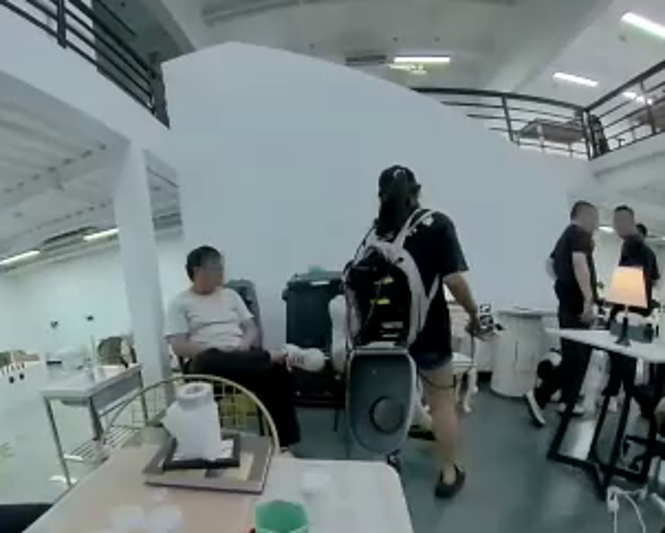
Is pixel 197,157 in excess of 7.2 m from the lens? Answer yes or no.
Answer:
no
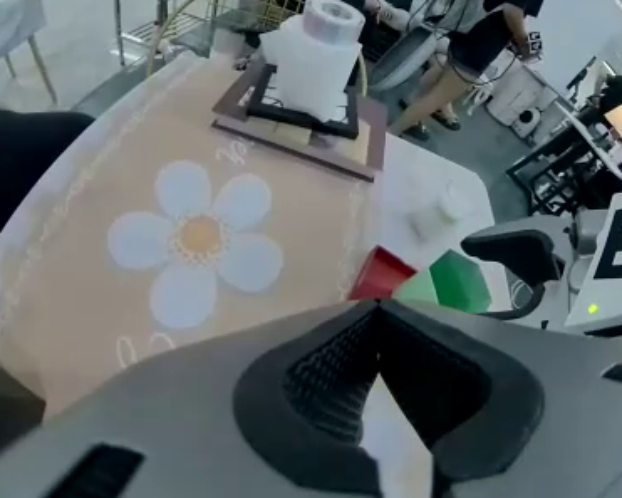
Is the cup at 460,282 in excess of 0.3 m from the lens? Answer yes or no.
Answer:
no
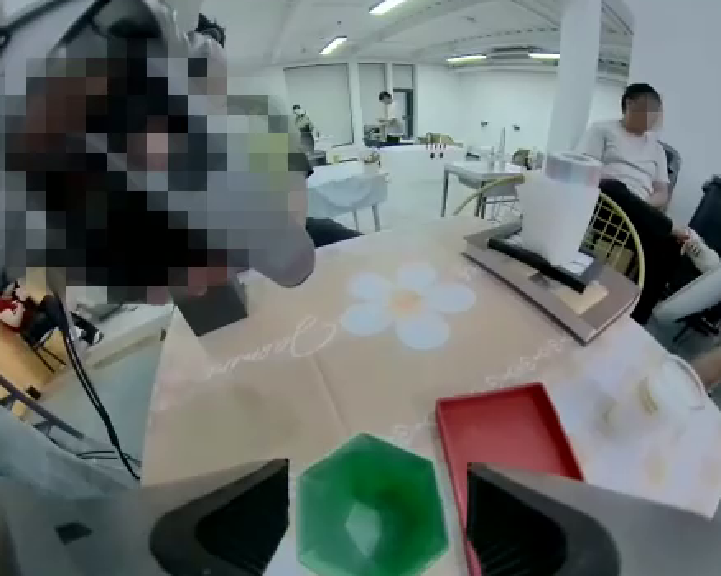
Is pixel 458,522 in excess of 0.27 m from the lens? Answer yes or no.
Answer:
no
